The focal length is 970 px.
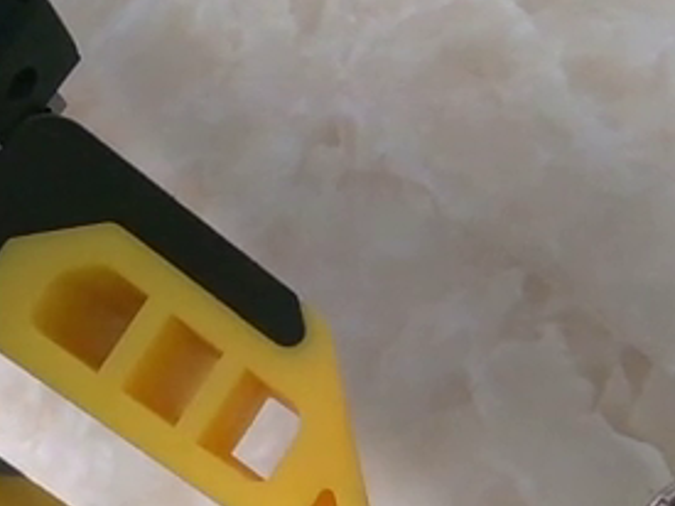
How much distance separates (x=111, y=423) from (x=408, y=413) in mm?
165

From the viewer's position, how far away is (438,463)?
0.843 feet

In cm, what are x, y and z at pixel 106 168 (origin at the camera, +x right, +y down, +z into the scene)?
(-2.7, -1.0, 11.5)

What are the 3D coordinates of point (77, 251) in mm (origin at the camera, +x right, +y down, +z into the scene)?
(-30, 0, 113)

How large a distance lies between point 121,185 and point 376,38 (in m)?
0.25

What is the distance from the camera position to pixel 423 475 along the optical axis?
0.26 metres

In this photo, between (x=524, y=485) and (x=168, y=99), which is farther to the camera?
(x=168, y=99)

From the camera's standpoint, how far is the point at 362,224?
0.31 meters

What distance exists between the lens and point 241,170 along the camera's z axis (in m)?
0.34

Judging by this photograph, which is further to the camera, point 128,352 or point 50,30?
point 50,30

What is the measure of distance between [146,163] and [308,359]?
249mm

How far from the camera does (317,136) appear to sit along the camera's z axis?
1.100 feet

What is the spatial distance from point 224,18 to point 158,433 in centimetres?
29.4

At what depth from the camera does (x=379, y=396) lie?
0.27 metres

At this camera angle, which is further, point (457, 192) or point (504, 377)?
point (457, 192)

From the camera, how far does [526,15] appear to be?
33.3 centimetres

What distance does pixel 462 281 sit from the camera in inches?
11.23

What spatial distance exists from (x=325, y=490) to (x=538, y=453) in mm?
142

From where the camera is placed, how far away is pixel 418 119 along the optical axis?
0.33 metres

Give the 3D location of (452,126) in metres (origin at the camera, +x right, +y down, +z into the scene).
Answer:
(0.037, -0.040, 0.318)

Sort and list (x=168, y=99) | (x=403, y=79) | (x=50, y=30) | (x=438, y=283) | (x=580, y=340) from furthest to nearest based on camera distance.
(x=168, y=99)
(x=403, y=79)
(x=438, y=283)
(x=580, y=340)
(x=50, y=30)

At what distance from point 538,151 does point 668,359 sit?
81 mm

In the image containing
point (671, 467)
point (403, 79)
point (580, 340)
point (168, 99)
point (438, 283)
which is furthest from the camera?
point (168, 99)
